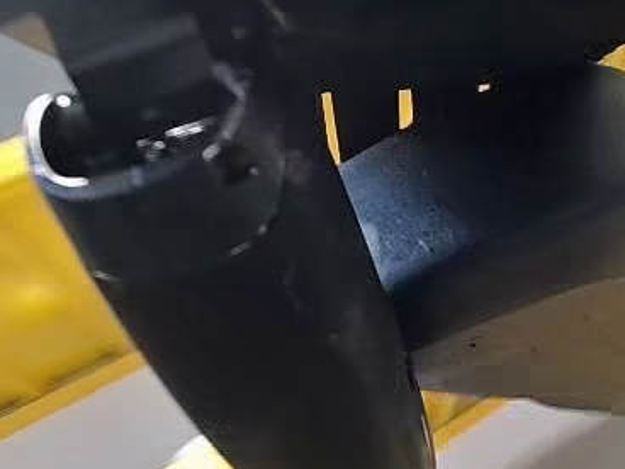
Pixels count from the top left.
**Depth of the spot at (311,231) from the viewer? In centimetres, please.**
5.8 cm

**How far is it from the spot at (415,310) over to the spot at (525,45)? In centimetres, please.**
3.8 cm

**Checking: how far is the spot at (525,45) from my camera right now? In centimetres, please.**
5.9 cm

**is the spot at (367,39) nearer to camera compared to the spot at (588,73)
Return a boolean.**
True

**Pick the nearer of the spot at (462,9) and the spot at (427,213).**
The spot at (462,9)

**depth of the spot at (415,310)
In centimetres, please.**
7.5 cm

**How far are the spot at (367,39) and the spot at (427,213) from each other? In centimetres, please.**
3.1 cm

